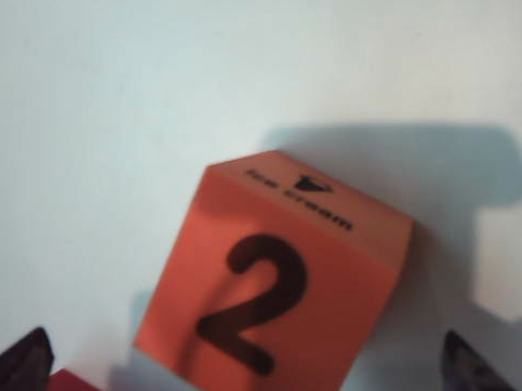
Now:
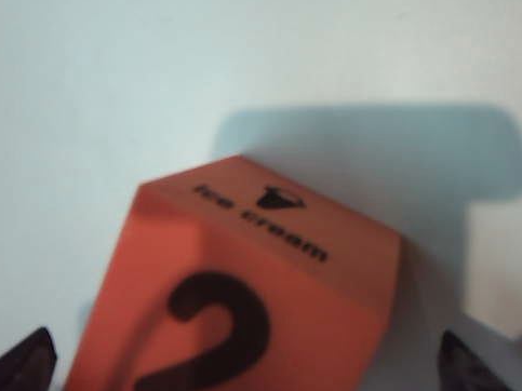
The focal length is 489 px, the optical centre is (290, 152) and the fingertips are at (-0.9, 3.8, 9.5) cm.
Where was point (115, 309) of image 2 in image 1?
[188, 261]
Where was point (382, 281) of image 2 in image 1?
[396, 248]
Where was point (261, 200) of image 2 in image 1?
[297, 184]
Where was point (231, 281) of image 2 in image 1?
[276, 240]
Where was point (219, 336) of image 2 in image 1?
[267, 284]
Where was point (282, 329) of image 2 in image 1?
[316, 279]
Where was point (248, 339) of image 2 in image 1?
[289, 286]
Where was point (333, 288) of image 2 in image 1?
[358, 248]
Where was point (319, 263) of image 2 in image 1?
[345, 231]
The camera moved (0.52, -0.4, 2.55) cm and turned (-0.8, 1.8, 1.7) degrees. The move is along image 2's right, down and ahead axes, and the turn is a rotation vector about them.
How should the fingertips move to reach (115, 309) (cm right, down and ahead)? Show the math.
Same point in image 1: (188, 261)
Lens distortion: small
Without the rotation = (188, 261) rotated by (0.8, -1.8, -1.7) degrees = (175, 258)
Shift in x = 175 − 115 = 60 px
Pixels from centre = 175 − 290 = -115 px
Depth = (focal length × move right − pixels from centre × move ahead) ÷ shift = (489 × 0.52 − (-115) × 2.55) ÷ 60 = (254.28 − (-293.25)) ÷ 60 = 547.53 ÷ 60 = 9.1 cm
Right of the camera = (x − centre x) × depth ÷ focal length = (115 − 290) × 9.1 ÷ 489 = -3.3 cm
Down from the camera = (y − centre y) × depth ÷ focal length = (309 − 152) × 9.1 ÷ 489 = 2.9 cm
Offset = (right, down, depth) − fingertips = (-3.3, 2.9, 9.1) − (-0.9, 3.8, 9.5) = (-2.4, -0.9, -0.4) cm
Is that point where the fingertips would close? maybe
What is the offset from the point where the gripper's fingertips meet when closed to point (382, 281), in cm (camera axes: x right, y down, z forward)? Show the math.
Same point in image 1: (396, 248)
Lens distortion: small
Without the rotation = (396, 248) rotated by (0.8, -1.8, -1.7) degrees = (382, 237)
Shift in y = 237 − 281 = -44 px
Pixels from centre = 237 − 152 = 85 px
Depth = (focal length × move down − pixels from centre × move ahead) ÷ shift = (489 × (-0.4) − 85 × 2.55) ÷ (-44) = (-195.6 − 216.75) ÷ (-44) = -412.35 ÷ (-44) = 9.4 cm
Right of the camera = (x − centre x) × depth ÷ focal length = (382 − 290) × 9.4 ÷ 489 = 1.8 cm
Down from the camera = (y − centre y) × depth ÷ focal length = (281 − 152) × 9.4 ÷ 489 = 2.5 cm
Offset = (right, down, depth) − fingertips = (1.8, 2.5, 9.4) − (-0.9, 3.8, 9.5) = (2.7, -1.3, -0.1) cm
Is that point where the fingertips would close? maybe
